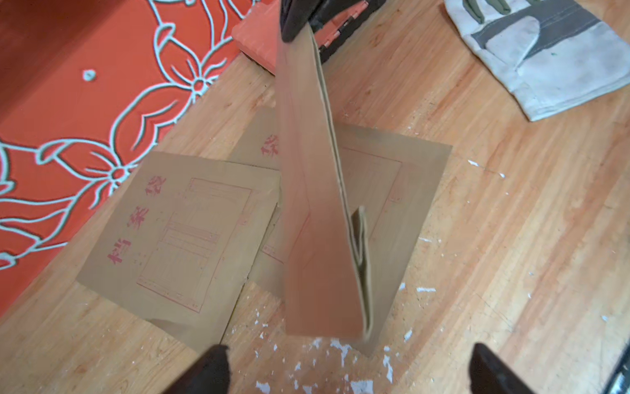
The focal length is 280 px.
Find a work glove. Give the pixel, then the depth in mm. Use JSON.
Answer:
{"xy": [547, 45], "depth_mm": 319}

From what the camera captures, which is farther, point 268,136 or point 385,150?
point 268,136

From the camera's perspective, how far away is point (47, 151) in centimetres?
53.0

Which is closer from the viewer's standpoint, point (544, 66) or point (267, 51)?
point (544, 66)

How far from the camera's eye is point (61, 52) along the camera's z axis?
487mm

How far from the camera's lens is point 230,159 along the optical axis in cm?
48.4

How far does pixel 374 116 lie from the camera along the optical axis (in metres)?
0.399

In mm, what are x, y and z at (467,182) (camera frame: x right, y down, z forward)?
(176, -15, 302)

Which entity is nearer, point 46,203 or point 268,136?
point 268,136

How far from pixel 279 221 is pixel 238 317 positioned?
0.122 m

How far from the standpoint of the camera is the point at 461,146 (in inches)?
12.70

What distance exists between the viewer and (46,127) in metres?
0.515

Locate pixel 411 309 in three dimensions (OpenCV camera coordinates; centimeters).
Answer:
(10.0, 10.8, 27.5)

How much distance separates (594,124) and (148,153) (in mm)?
738

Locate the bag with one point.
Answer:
[314,217]

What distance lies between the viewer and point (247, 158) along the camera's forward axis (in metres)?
0.467

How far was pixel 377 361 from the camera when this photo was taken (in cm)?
27.0

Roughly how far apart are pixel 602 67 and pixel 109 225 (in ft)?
2.494

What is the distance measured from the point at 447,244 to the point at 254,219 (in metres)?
0.257
